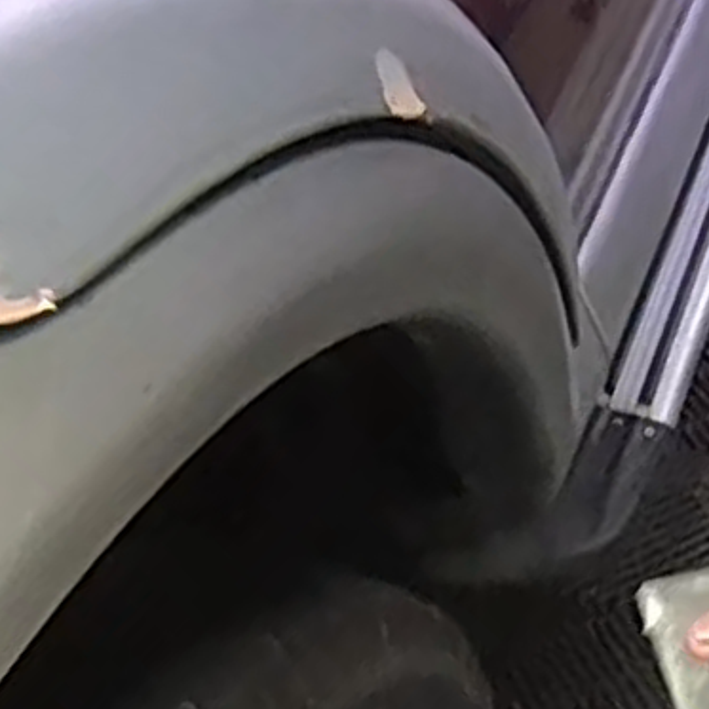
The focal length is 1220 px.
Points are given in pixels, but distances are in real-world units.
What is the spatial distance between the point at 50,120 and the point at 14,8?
0.068 feet

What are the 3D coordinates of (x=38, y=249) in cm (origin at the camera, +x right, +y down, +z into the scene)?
(-5.8, -1.9, 23.2)

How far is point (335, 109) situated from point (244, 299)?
0.230 ft

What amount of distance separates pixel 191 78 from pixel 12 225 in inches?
2.82

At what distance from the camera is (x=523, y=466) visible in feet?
2.19

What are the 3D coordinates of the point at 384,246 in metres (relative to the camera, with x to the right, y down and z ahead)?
(0.010, -0.032, 0.374)

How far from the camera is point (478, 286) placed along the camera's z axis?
48.4 centimetres

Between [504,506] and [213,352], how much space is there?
45.7cm

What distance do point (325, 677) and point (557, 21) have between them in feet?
5.43

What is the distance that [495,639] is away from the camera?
1.03 m

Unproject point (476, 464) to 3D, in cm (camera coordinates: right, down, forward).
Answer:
(6.9, 6.3, 68.7)

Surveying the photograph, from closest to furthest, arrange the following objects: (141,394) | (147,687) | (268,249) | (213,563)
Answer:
(141,394), (268,249), (147,687), (213,563)

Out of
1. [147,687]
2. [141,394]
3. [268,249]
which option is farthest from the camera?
[147,687]

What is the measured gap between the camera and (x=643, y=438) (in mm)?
879

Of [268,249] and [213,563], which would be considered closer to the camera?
[268,249]

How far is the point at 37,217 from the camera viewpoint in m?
0.23

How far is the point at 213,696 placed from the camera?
1.434 feet

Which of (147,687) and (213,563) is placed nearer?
(147,687)

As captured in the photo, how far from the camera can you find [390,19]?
1.224 ft

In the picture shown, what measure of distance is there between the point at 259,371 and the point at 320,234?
4.4 cm

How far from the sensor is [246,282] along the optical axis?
0.30 metres

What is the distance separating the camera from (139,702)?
1.409 feet
